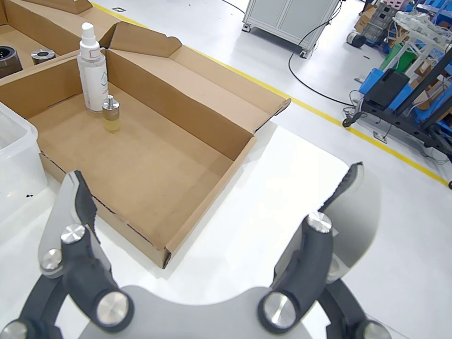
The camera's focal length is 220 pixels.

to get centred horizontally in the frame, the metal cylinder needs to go right.
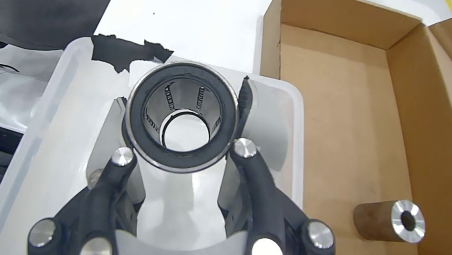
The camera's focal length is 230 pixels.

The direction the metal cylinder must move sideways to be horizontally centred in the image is left.
